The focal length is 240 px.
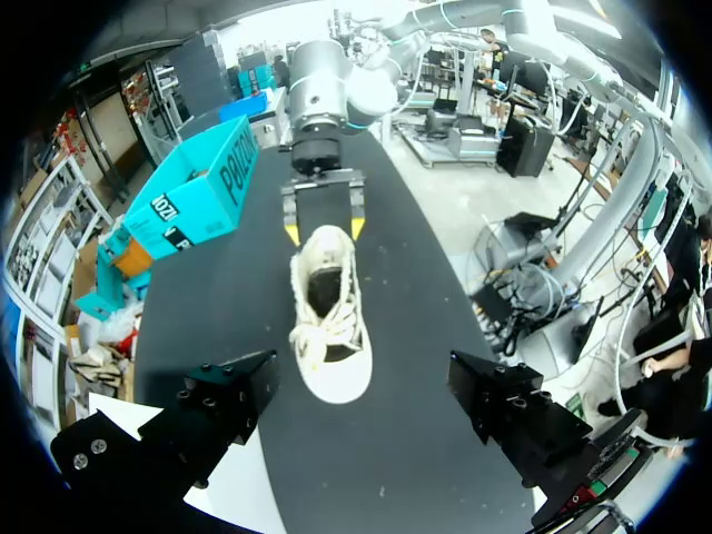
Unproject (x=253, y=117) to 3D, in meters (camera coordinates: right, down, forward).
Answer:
(-0.678, -0.950, 1.053)

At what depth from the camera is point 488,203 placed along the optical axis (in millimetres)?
1599

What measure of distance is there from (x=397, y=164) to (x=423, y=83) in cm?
240.6

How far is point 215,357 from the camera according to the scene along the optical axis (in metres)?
0.312

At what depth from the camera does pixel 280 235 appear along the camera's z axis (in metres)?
0.446

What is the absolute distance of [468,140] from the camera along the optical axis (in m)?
1.633

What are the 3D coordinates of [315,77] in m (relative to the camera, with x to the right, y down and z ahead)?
(-0.082, -0.320, 0.272)

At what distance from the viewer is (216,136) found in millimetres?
564

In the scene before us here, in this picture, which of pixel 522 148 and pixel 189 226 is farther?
pixel 522 148

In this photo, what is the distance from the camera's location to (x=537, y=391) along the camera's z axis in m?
0.064

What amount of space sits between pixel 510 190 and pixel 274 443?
2.233 m

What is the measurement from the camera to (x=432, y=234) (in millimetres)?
431

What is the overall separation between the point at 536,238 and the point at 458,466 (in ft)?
3.720

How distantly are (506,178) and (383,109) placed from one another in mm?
2038

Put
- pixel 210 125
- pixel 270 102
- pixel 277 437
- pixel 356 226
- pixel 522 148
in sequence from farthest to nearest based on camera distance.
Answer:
pixel 522 148 > pixel 270 102 > pixel 210 125 > pixel 356 226 > pixel 277 437

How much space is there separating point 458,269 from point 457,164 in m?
1.305

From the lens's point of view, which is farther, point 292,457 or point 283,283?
point 283,283

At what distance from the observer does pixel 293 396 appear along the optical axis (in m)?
0.284

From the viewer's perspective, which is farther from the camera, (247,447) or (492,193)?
(492,193)

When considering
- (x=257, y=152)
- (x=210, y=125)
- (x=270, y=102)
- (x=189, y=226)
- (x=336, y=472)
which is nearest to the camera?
(x=336, y=472)

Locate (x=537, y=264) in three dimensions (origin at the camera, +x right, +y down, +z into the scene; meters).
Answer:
(0.947, -0.064, 1.051)

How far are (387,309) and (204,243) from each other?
44.2 cm

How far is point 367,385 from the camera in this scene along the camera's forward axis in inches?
11.49
